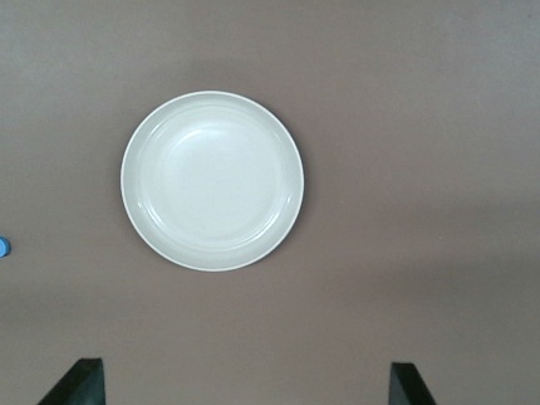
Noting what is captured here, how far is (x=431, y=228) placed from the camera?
565 mm

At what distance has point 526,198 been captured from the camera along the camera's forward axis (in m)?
0.56

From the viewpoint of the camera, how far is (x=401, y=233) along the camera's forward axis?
566 millimetres

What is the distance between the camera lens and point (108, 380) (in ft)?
1.98

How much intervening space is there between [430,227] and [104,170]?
38.1 centimetres

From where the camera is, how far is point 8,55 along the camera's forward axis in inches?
20.98

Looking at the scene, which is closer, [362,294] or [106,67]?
[106,67]

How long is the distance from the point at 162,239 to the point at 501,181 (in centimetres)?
39.6

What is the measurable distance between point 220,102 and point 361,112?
0.16m

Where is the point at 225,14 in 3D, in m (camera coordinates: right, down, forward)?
(-0.048, -0.204, 0.524)

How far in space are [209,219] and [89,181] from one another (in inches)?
5.61

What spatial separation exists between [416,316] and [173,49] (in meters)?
0.42

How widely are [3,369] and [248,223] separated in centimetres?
35.3

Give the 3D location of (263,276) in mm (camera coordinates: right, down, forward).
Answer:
(-8, 87, 577)

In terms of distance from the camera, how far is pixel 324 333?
0.59m

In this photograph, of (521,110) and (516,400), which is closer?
(521,110)

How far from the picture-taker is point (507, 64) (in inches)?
20.92

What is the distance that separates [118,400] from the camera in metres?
0.61

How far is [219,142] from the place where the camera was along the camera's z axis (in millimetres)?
544

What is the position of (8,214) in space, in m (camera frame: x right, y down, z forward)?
(-0.302, 0.014, 0.566)
